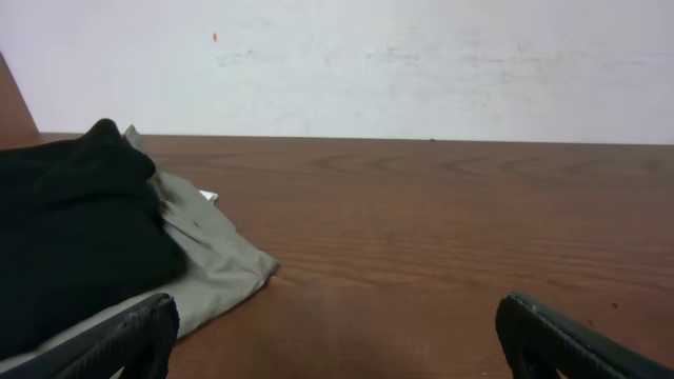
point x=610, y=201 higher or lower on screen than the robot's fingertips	higher
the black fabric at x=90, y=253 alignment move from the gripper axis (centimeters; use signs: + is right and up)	(-17.6, -7.4)
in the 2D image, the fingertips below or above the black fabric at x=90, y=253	below
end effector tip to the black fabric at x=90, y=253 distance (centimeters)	22.8
